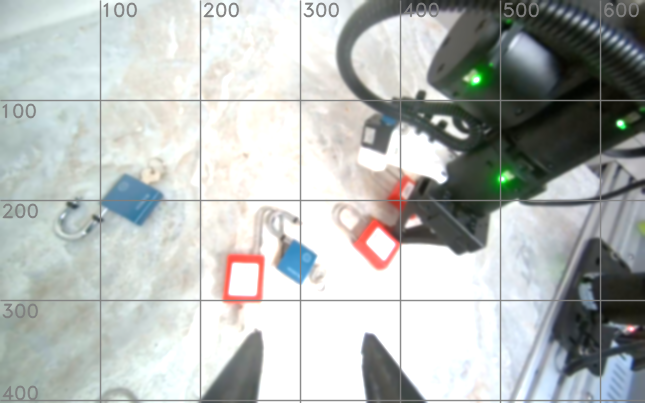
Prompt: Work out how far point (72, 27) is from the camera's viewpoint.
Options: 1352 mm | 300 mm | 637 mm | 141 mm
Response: 300 mm

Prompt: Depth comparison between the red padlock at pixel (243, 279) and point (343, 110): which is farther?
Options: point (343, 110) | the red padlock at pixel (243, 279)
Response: point (343, 110)

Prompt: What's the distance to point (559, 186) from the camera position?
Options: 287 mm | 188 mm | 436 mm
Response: 436 mm

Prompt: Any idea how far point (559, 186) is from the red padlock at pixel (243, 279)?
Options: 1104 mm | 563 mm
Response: 563 mm

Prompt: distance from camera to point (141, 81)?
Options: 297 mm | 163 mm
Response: 297 mm

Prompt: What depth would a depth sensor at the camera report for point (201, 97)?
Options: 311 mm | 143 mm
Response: 311 mm

